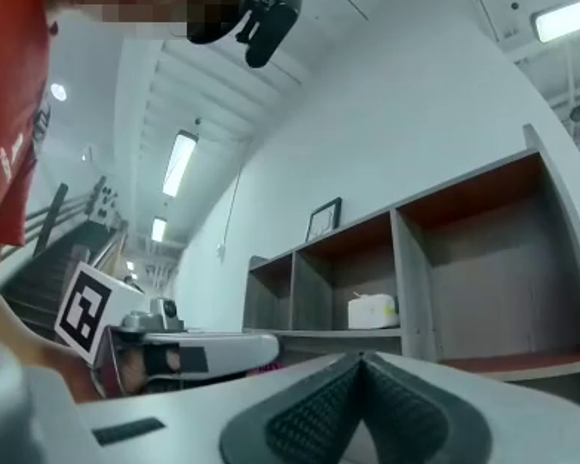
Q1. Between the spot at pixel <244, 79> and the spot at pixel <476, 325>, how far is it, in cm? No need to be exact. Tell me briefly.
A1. Somewhere around 232 cm.

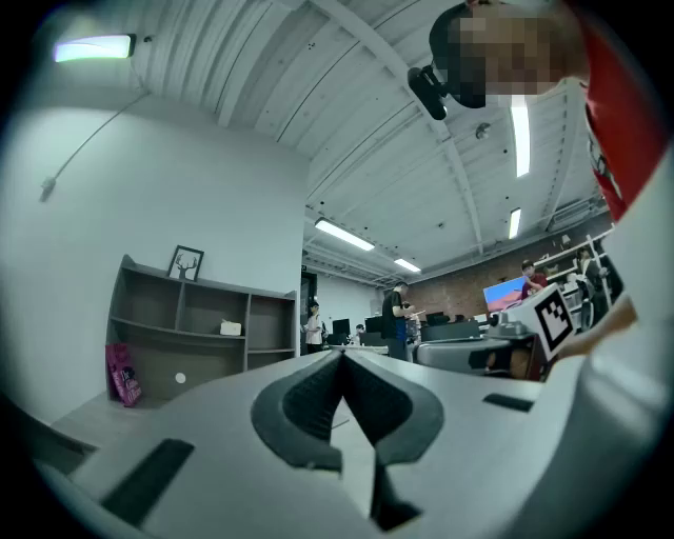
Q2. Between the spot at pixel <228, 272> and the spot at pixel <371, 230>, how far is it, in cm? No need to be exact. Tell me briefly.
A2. Somewhere around 261 cm.

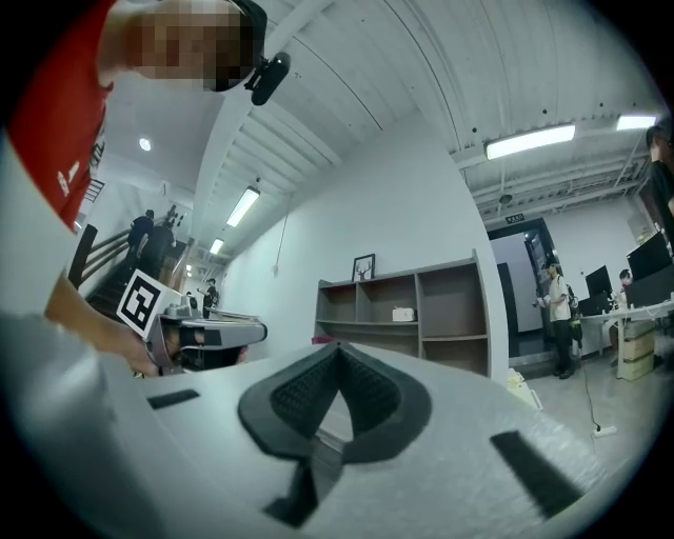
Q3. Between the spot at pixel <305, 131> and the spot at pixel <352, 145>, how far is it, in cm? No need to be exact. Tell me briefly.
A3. Somewhere around 58 cm.

